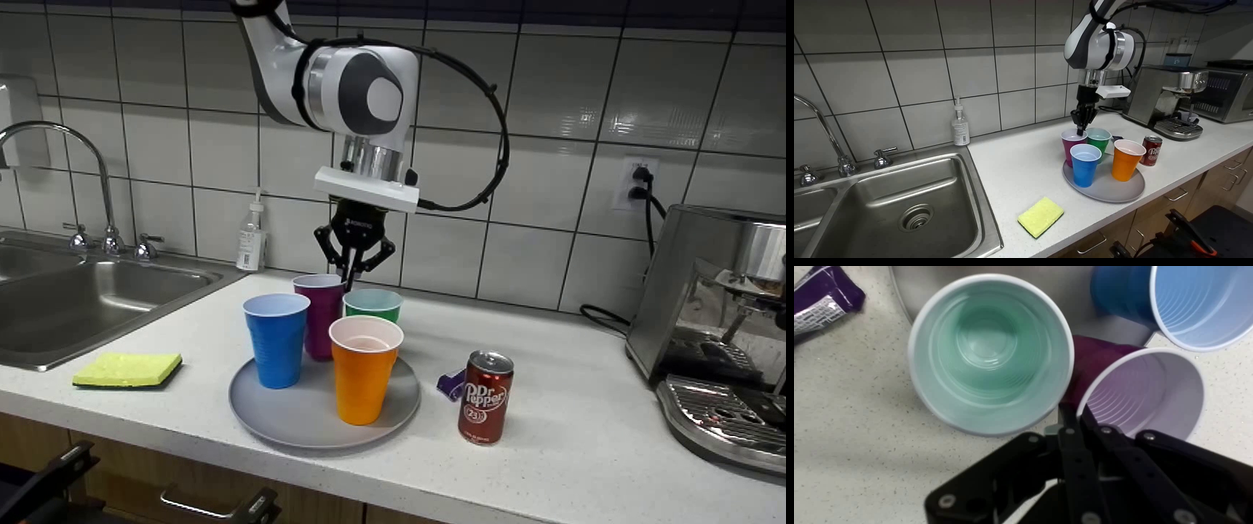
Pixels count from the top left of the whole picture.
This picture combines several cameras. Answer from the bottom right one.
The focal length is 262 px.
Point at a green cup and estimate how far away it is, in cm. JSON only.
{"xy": [989, 338], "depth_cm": 25.7}
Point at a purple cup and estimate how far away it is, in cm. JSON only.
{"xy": [1174, 389], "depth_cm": 18.4}
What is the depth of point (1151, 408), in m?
0.203
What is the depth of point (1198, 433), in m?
0.341
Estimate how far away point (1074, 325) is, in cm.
26.6
